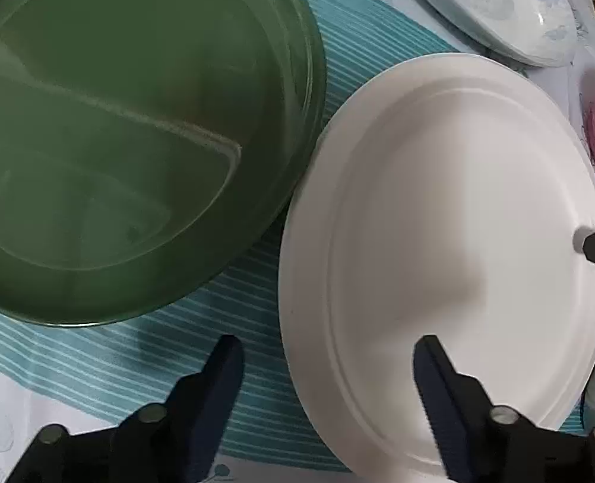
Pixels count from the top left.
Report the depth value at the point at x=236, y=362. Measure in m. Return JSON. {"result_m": 0.104}
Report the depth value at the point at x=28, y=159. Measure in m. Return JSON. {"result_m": 0.098}
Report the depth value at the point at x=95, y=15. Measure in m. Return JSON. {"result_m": 0.103}
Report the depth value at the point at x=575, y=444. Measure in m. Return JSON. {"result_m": 0.057}
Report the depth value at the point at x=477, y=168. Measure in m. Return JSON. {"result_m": 0.154}
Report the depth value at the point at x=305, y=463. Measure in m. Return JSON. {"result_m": 0.123}
